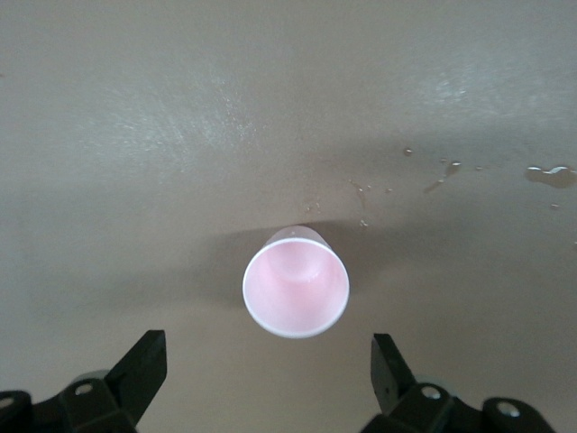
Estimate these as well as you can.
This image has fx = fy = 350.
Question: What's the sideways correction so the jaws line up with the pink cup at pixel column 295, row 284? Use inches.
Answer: Right: 0.5 inches.

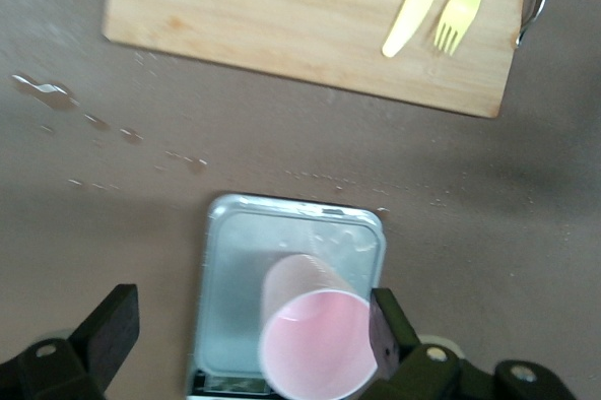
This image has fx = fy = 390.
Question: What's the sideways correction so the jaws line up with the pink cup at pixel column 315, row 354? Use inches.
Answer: Right: 1.4 inches.

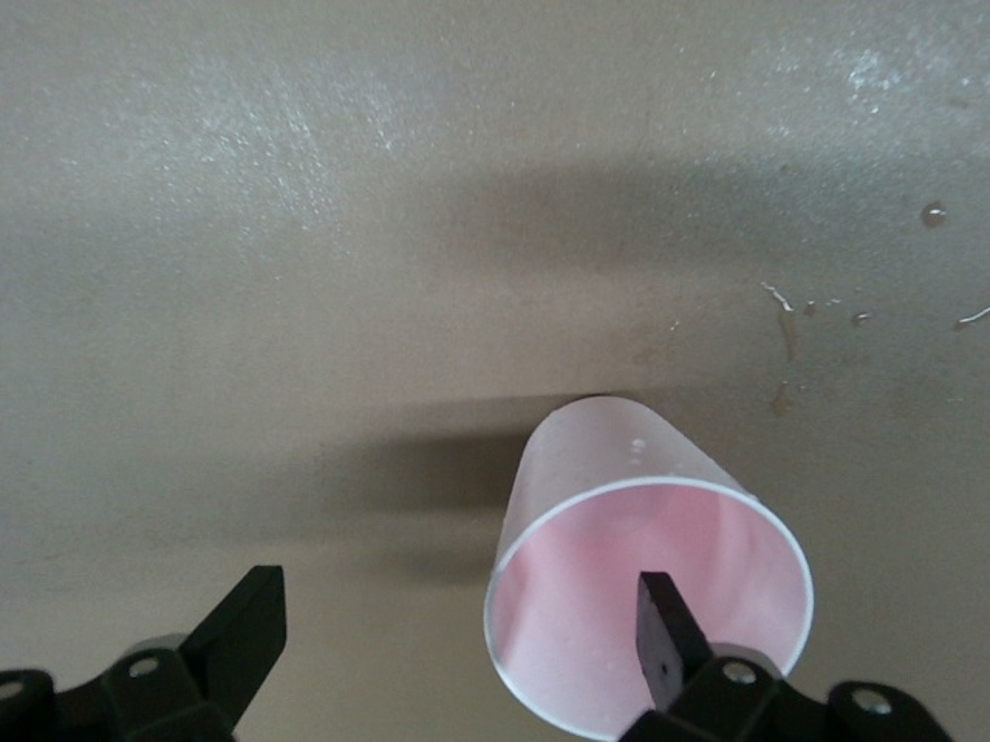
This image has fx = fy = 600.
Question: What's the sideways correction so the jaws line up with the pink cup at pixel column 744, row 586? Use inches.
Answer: Right: 3.1 inches.

